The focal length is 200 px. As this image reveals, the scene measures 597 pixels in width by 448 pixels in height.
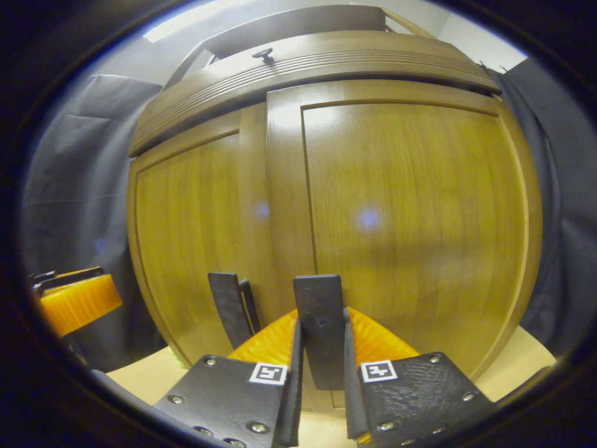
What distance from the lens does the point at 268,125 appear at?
15.9 cm

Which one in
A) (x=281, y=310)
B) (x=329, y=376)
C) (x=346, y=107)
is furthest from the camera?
(x=281, y=310)

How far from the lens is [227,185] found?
18.8cm

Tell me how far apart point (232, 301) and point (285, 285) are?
0.161ft

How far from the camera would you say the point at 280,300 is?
0.166m

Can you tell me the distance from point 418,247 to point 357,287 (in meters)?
0.062

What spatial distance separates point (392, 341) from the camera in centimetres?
8.0

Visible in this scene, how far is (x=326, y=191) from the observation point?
151mm

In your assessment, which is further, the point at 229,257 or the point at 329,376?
the point at 229,257

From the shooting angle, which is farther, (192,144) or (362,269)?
(192,144)

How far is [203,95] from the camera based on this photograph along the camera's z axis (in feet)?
0.614

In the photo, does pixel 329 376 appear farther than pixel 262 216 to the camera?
No

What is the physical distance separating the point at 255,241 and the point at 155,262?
0.608ft

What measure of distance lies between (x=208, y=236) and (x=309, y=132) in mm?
153

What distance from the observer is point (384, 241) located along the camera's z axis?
0.142 metres

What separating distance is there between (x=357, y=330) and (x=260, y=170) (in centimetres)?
16.2

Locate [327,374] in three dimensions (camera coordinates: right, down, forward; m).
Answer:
(0.017, 0.126, 0.107)

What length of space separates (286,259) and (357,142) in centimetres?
12.2

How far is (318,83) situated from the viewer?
0.144 metres

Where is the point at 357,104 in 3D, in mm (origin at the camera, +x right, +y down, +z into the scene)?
(48, -119, 138)

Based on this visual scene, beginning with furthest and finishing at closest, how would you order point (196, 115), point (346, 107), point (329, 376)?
point (196, 115) > point (346, 107) > point (329, 376)

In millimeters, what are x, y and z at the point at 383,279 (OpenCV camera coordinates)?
(67, 50, 143)

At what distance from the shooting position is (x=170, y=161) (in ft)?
0.696
